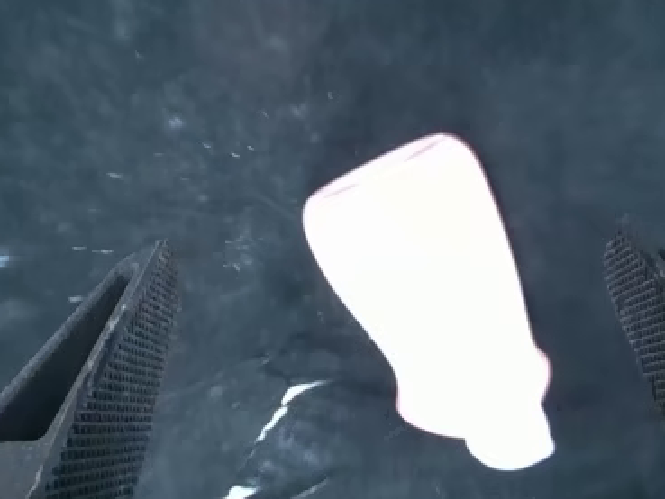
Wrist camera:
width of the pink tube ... 48 millimetres
